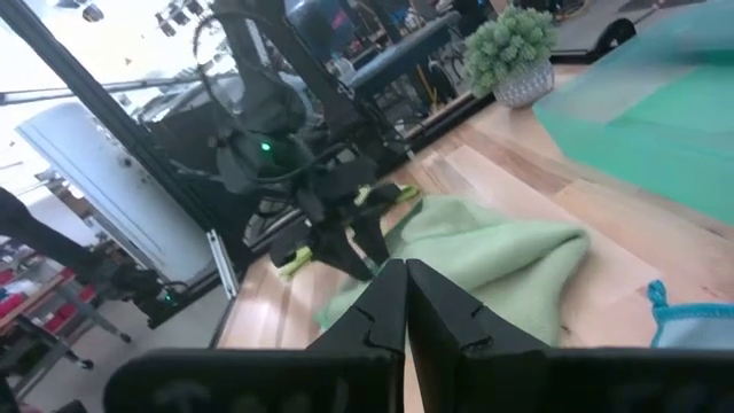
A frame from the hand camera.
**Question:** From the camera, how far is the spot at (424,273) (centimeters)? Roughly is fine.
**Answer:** The depth is 9 cm.

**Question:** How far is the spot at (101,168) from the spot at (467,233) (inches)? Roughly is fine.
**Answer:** The distance is about 88 in.

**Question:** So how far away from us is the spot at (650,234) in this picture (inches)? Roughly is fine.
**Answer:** Looks like 11 in.

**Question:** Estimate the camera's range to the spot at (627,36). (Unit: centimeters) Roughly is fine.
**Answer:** Looks like 55 cm.

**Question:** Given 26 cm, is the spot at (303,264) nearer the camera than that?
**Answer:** no

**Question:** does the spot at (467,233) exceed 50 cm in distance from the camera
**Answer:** no

